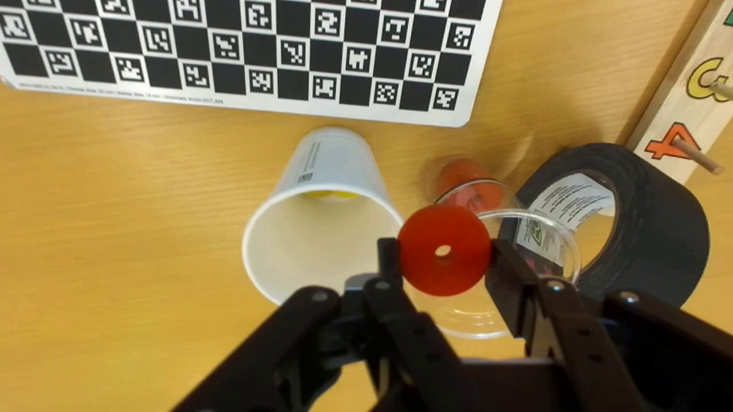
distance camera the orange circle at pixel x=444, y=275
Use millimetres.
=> Roughly 160 millimetres
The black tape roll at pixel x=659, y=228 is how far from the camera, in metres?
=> Roughly 0.223 metres
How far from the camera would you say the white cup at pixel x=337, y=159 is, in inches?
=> Roughly 9.2 inches
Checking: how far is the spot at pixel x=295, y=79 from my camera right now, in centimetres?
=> Roughly 26.6 centimetres
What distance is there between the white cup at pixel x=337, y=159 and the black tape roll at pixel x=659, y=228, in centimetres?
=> Roughly 17.6 centimetres
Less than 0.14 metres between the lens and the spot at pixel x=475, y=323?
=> No
